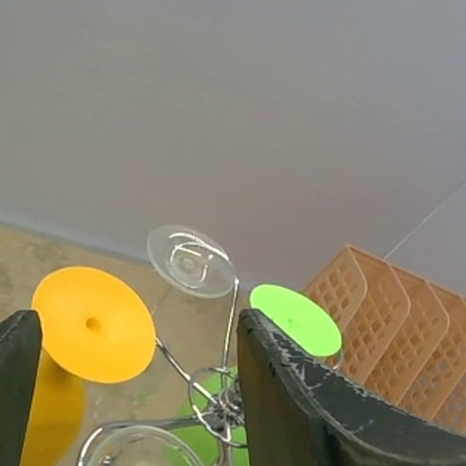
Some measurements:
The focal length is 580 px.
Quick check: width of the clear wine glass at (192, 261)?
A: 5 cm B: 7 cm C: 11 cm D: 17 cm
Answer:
B
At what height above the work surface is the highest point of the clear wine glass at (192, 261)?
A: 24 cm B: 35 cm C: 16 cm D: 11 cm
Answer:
B
